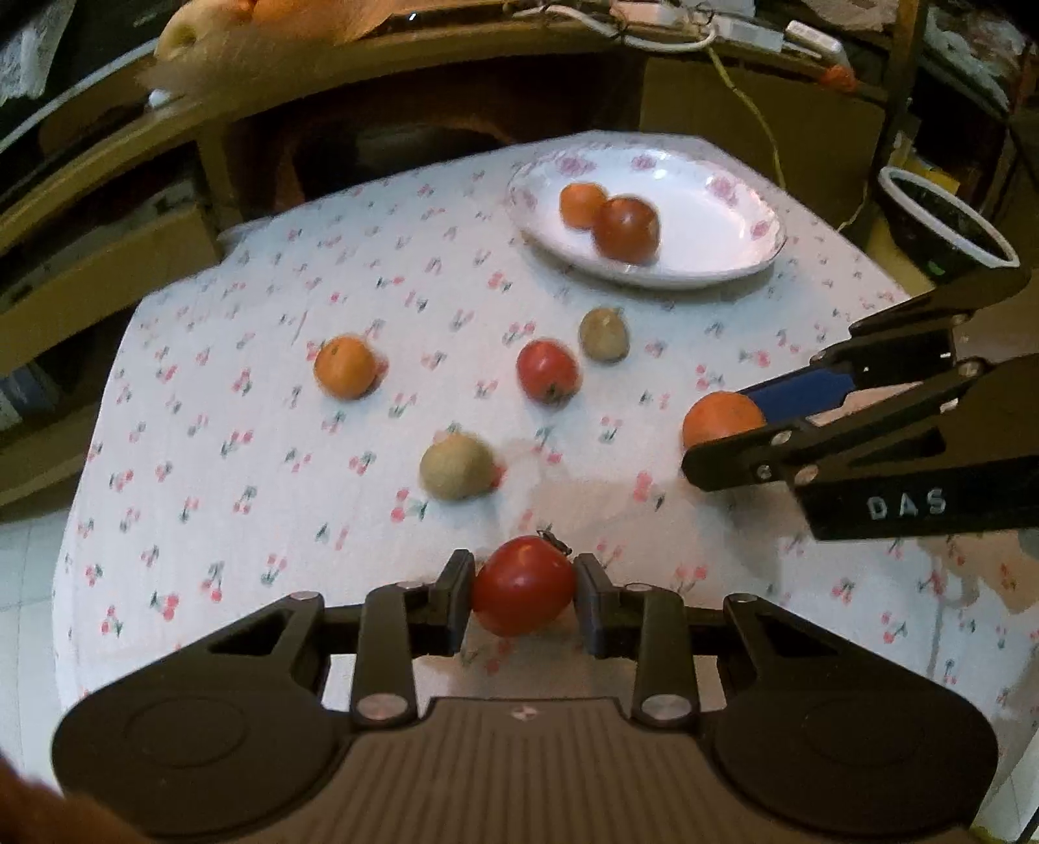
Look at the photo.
[request] Determine whether the dark red tomato seen at [525, 584] is narrower than 8 centimetres.
[reply] Yes.
[request] So which is further, the white flowered plate seen at [719, 232] or the orange seen at [344, 367]? Reply in plain English.
[reply] The more distant is the white flowered plate.
[request] What is the distance between the camera and the dark red tomato seen at [525, 584]? Reply in plain English.
[reply] The dark red tomato seen at [525, 584] sits about 13.2 centimetres away.
